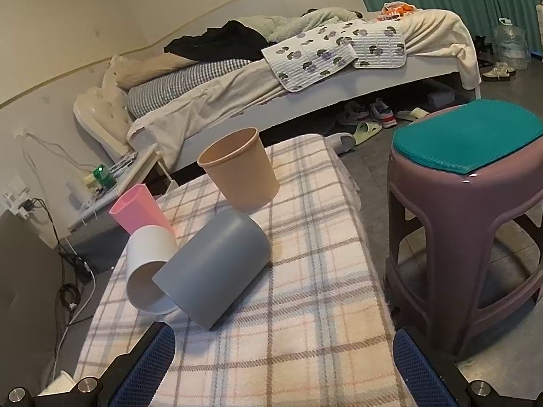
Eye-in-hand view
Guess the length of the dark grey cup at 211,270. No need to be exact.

10 cm.

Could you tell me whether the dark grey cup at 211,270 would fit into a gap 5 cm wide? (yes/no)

No.

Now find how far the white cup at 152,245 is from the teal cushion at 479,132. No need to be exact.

52 cm.

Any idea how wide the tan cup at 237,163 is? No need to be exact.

7 cm.

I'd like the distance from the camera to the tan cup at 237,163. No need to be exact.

33 cm.

